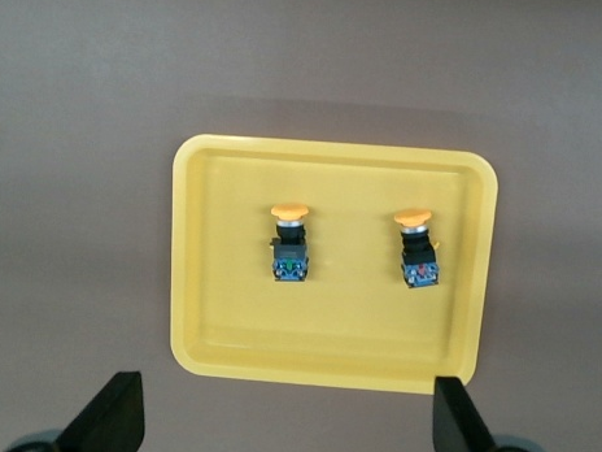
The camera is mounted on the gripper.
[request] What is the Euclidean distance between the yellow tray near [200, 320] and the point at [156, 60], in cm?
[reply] Around 29.1 cm.
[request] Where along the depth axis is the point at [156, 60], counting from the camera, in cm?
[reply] It's 53.5 cm away.
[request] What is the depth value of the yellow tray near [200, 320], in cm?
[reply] Its depth is about 58.5 cm.
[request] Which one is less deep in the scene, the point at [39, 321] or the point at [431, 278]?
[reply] The point at [431, 278].
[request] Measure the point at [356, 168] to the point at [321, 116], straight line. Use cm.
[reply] Estimated: 6.7 cm.
